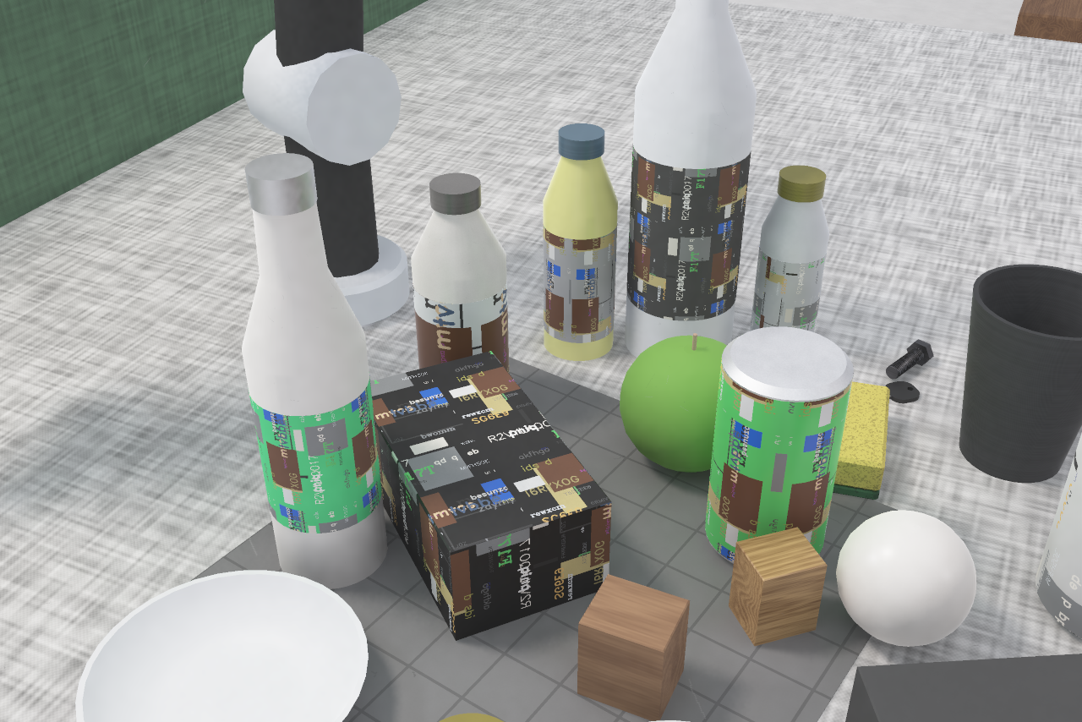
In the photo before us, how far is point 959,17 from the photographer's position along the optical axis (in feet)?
11.805

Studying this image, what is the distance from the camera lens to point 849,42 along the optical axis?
138.2 centimetres

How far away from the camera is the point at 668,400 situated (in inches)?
25.44

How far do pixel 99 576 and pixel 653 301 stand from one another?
0.382 metres

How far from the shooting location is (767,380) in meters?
0.557

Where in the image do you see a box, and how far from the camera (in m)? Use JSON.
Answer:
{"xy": [486, 495], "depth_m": 0.578}

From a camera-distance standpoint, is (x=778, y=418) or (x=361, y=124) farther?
(x=361, y=124)

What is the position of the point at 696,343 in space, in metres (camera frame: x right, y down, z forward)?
(0.092, -0.010, 0.668)

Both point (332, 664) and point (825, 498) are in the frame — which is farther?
point (825, 498)

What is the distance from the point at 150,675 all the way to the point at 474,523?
173 millimetres

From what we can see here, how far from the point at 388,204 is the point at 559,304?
11.61 inches

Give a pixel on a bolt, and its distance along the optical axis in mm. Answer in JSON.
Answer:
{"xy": [909, 359], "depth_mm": 774}

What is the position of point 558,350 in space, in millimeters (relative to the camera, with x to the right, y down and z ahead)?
(12, -7, 796)

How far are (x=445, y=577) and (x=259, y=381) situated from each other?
133 millimetres

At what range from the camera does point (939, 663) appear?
1.685 ft

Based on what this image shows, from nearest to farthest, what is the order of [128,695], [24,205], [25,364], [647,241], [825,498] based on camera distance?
[128,695], [825,498], [647,241], [25,364], [24,205]

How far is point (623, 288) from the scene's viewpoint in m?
0.881

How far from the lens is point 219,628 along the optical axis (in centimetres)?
57.5

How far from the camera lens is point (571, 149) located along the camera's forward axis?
72.1cm
